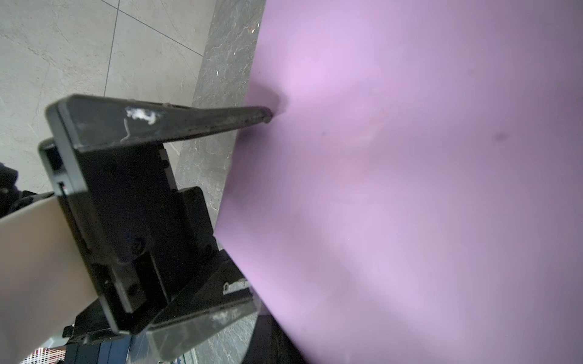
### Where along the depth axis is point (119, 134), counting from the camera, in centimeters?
8.2 cm.

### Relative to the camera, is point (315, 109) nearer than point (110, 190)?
Yes.

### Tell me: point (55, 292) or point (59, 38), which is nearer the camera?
Point (55, 292).

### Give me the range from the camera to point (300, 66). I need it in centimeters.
7.3 cm.

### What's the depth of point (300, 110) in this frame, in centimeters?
7.0 cm.

